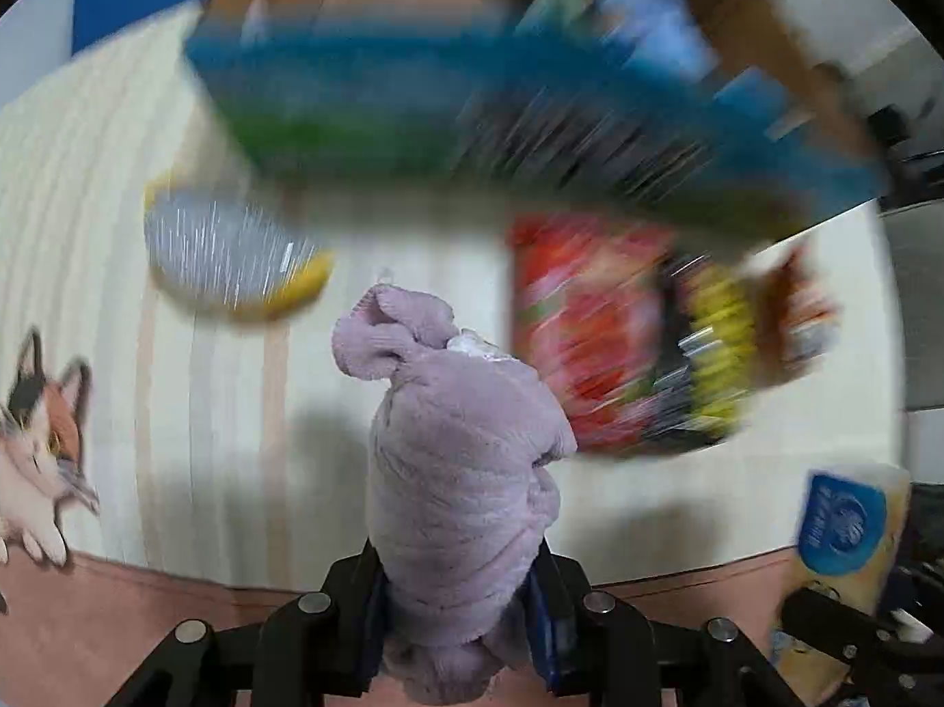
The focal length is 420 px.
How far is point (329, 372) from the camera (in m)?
0.20
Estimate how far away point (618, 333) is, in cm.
18.8
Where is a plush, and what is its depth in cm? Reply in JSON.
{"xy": [461, 483], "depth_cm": 8.1}
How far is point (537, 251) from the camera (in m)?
0.19
